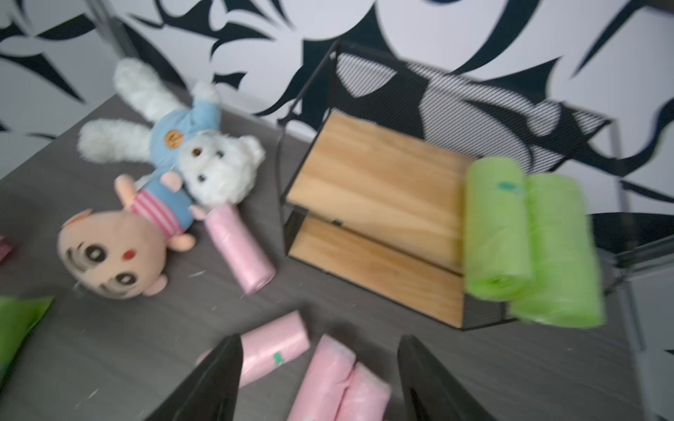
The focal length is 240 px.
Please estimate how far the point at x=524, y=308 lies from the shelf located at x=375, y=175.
7.0 in
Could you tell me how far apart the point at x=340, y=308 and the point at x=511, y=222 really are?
9.8 in
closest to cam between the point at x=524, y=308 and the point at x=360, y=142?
The point at x=524, y=308
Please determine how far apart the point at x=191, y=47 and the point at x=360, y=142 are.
18.5 in
